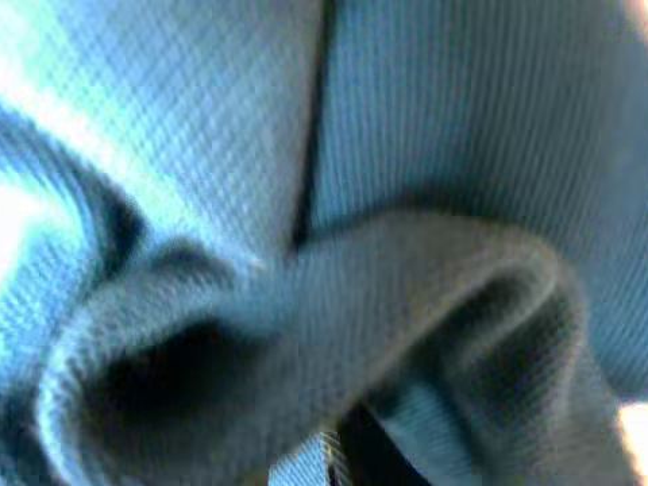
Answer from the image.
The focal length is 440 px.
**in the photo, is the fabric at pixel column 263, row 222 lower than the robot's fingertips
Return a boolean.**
False

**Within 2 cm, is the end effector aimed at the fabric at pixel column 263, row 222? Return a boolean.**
False

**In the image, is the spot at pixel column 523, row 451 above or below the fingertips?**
Below

